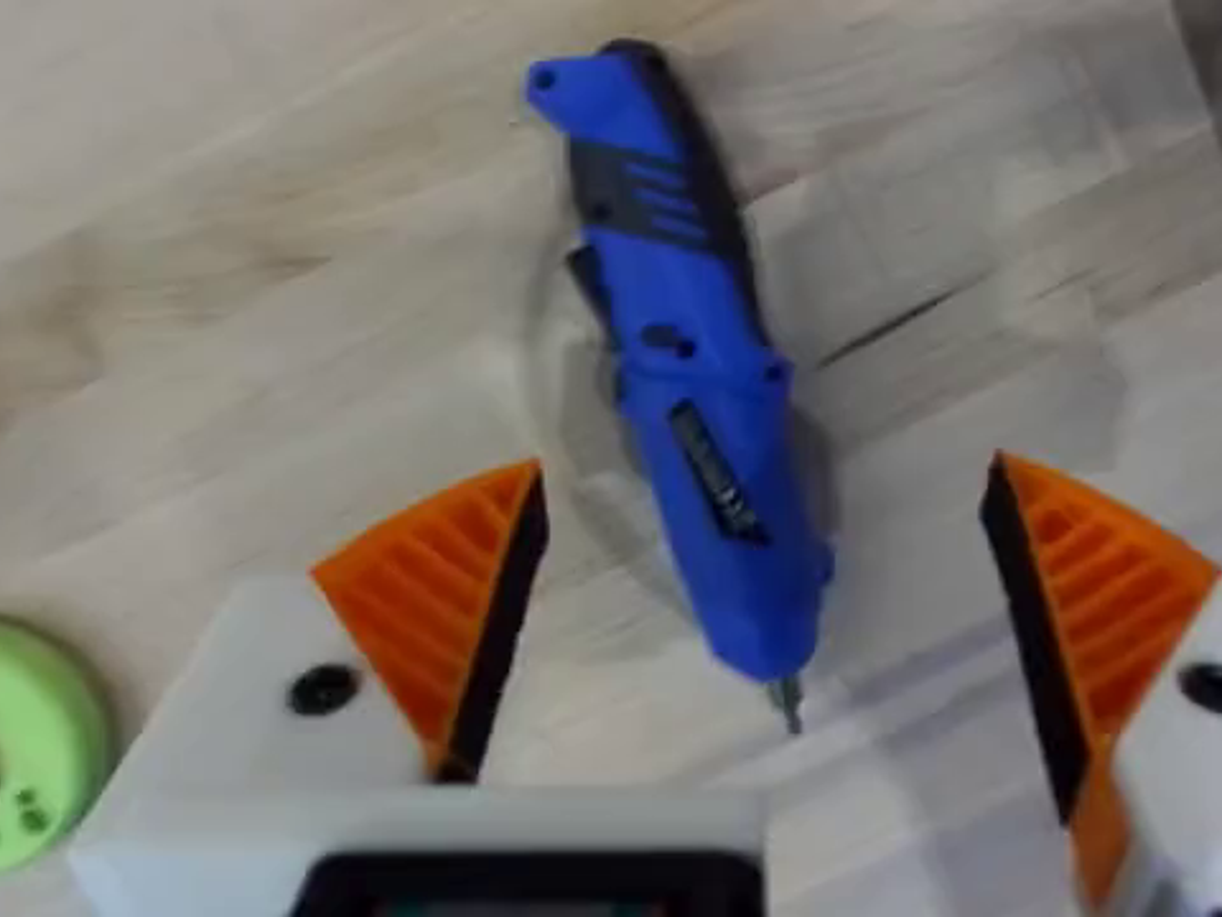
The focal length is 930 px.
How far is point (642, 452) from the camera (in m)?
0.296
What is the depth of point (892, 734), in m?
0.346
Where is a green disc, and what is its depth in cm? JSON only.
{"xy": [11, 709], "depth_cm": 31.5}
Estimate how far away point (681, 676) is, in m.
0.340
